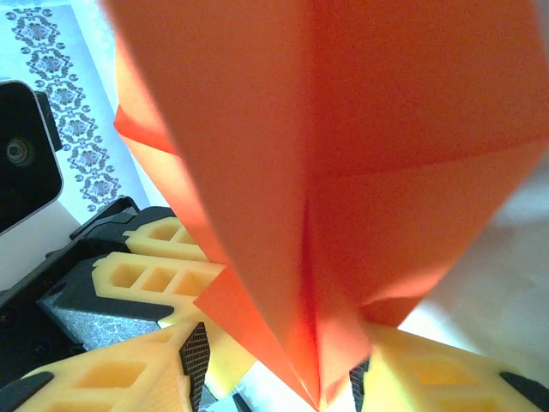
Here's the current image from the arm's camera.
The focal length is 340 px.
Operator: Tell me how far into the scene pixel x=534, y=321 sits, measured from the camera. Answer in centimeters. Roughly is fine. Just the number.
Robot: 7
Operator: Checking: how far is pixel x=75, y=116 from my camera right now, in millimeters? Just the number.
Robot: 623
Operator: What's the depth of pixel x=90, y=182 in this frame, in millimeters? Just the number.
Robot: 633
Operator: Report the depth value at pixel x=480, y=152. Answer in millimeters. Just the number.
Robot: 62
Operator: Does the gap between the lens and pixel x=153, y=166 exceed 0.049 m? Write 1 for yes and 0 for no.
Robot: 1
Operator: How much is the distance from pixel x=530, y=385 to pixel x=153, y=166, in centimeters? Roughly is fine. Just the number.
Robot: 10
